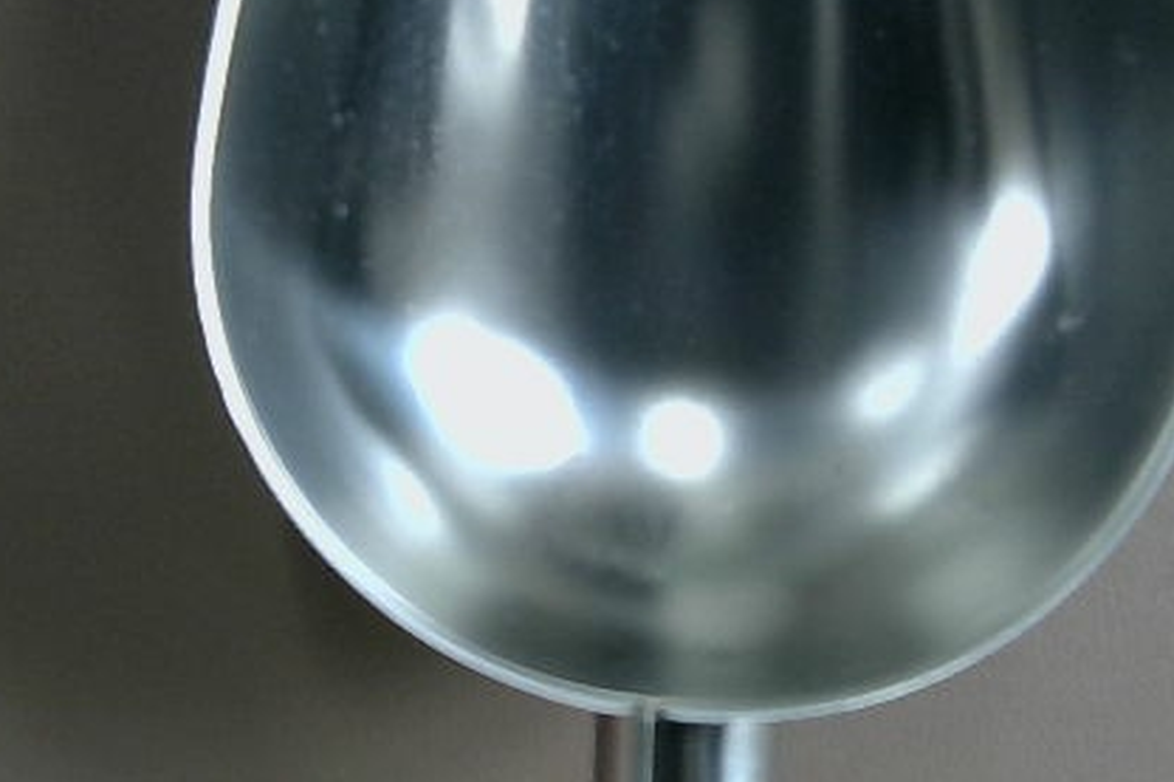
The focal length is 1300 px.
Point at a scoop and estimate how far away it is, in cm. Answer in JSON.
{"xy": [712, 193], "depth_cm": 14.7}
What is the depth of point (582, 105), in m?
0.146
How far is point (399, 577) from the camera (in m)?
0.124
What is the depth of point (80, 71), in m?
0.161
